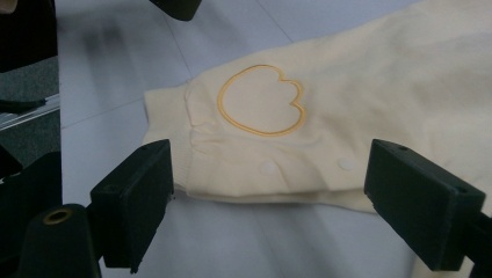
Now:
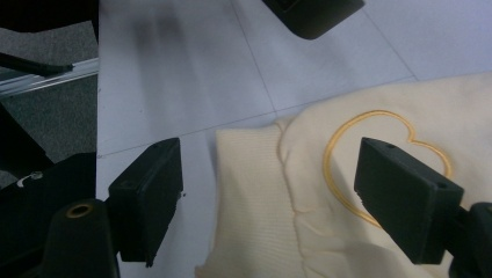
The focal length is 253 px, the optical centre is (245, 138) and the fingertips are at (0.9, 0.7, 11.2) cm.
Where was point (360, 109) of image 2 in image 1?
[245, 66]
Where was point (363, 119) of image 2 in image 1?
[248, 72]
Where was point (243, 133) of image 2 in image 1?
[162, 90]
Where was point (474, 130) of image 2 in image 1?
[319, 68]
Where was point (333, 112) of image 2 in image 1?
[226, 70]
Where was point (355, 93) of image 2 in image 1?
[242, 57]
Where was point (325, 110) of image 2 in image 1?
[220, 69]
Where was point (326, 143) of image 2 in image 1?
[220, 87]
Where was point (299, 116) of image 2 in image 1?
[199, 76]
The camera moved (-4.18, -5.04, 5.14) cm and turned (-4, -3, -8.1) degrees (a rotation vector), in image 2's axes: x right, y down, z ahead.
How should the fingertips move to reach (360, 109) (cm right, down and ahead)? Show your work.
Same point in image 1: (245, 66)
Lens distortion: small
With the camera's turn undone = (245, 66) rotated by (4, 3, 8.1) degrees = (270, 48)
Parallax in x = 270 − 360 = -90 px
Pixels from centre = 270 − 245 = 25 px
Depth = (focal length × move right − pixels from centre × move ahead) / parallax = (253 × (-4.18) − 25 × 5.14) / (-90) = (-1057.54 − 128.5) / (-90) = -1186.04 / (-90) = 13.2 cm
Right of the camera = (x − centre x) × depth / focal length = (360 − 245) × 13.2 / 253 = 6.0 cm
Down from the camera = (y − centre y) × depth / focal length = (109 − 138) × 13.2 / 253 = -1.5 cm
Offset = (right, down, depth) − fingertips = (6.0, -1.5, 13.2) − (0.9, 0.7, 11.2) = (5.1, -2.2, 2.0) cm
Between the fingers? no
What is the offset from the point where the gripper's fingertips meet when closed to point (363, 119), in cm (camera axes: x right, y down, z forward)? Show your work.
Same point in image 1: (248, 72)
Lens distortion: small
With the camera's turn undone = (248, 72) rotated by (4, 3, 8.1) degrees = (272, 55)
Parallax in x = 272 − 363 = -91 px
Pixels from centre = 272 − 245 = 27 px
Depth = (focal length × move right − pixels from centre × move ahead) / parallax = (253 × (-4.18) − 27 × 5.14) / (-91) = (-1057.54 − 138.78) / (-91) = -1196.32 / (-91) = 13.1 cm
Right of the camera = (x − centre x) × depth / focal length = (363 − 245) × 13.1 / 253 = 6.1 cm
Down from the camera = (y − centre y) × depth / focal length = (119 − 138) × 13.1 / 253 = -1.0 cm
Offset = (right, down, depth) − fingertips = (6.1, -1.0, 13.1) − (0.9, 0.7, 11.2) = (5.2, -1.7, 1.9) cm
Between the fingers? no
